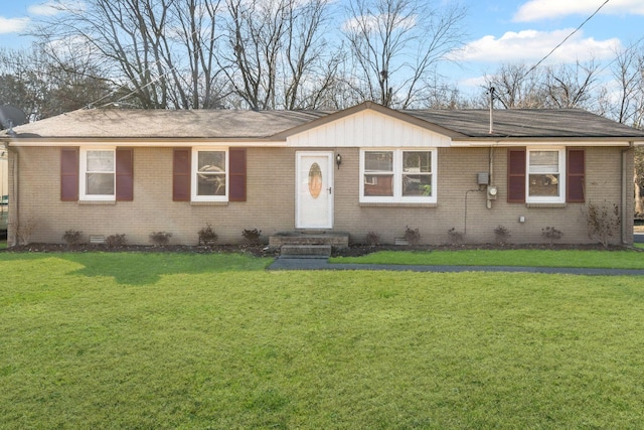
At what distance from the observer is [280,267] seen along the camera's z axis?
26.8ft

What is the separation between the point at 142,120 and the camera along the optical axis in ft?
43.9

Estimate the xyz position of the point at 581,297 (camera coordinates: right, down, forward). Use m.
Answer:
(3.24, 1.03, 5.76)

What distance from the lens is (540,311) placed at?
516 cm

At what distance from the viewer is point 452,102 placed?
28984 millimetres

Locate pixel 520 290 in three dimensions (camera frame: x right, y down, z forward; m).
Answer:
(2.64, 1.00, 6.12)

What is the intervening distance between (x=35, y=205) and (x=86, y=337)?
8.94 metres

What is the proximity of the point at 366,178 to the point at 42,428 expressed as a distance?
940cm

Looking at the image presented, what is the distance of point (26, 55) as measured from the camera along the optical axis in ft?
85.4

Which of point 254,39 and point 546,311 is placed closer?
point 546,311

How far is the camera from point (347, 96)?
87.7 ft

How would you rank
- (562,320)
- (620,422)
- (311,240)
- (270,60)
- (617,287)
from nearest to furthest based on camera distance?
(620,422), (562,320), (617,287), (311,240), (270,60)

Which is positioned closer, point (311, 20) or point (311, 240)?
point (311, 240)

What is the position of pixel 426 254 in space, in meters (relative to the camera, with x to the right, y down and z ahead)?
(2.19, 0.82, 9.68)

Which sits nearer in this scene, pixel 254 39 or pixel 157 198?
pixel 157 198

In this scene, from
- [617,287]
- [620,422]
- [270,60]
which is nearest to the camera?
[620,422]

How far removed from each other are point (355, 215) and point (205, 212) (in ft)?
12.4

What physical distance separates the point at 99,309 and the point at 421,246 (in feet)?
25.1

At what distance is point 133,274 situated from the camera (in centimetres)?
750

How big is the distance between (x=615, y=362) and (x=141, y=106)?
24439 mm

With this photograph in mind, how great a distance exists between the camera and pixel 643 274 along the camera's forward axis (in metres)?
7.39

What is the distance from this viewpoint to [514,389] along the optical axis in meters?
3.32

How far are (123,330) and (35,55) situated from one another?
2635 centimetres
